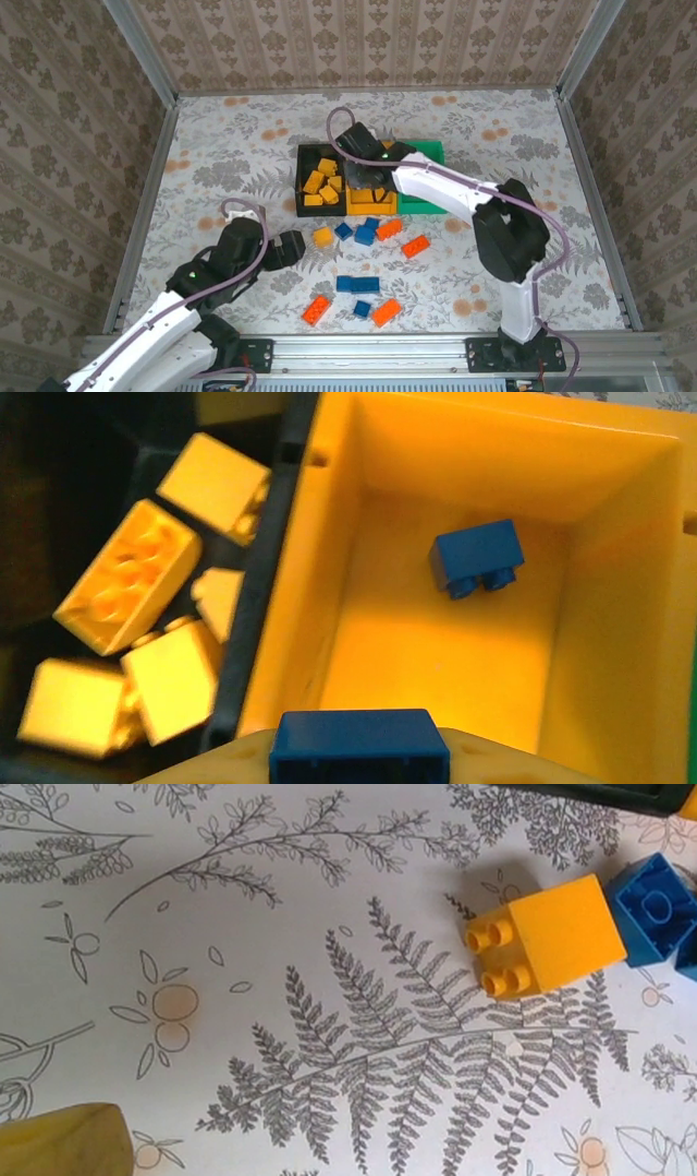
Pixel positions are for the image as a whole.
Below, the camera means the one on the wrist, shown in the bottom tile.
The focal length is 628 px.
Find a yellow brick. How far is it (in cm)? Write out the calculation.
Position in the image: (548, 935)
Endpoints: (478, 966), (611, 915)
Apparent size = √((611 − 478)² + (966 − 915)²) = 142 px
Real size ≈ 5.0 cm
Depth = focal length × real size ÷ apparent size = 628 × 5.0 ÷ 142 = 22.1 cm
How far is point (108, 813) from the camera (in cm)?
19.3
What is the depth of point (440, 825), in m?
0.24
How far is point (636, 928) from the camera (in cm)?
23.2
